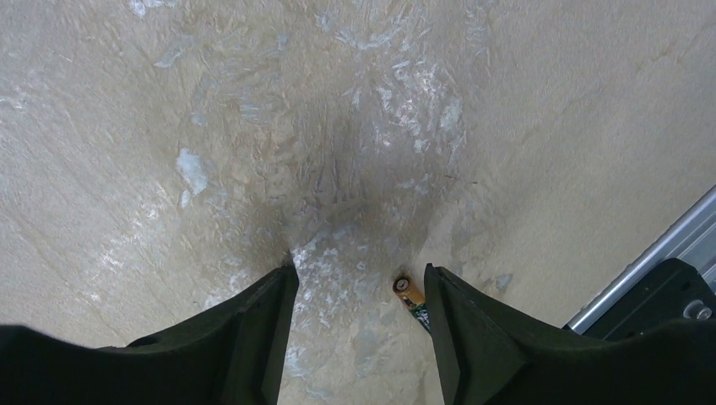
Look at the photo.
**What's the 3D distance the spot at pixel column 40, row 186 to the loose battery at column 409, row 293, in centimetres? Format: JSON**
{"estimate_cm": 14.2}

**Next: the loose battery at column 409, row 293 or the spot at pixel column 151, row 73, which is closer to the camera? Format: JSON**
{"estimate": "spot at pixel column 151, row 73"}

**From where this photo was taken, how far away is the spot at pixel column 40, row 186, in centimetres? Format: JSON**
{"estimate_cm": 11.9}

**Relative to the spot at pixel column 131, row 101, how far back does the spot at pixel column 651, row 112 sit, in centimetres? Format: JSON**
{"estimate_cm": 5.0}

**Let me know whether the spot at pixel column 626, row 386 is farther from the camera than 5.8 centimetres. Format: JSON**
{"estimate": false}

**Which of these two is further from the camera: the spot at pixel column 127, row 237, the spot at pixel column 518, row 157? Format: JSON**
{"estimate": "spot at pixel column 518, row 157"}

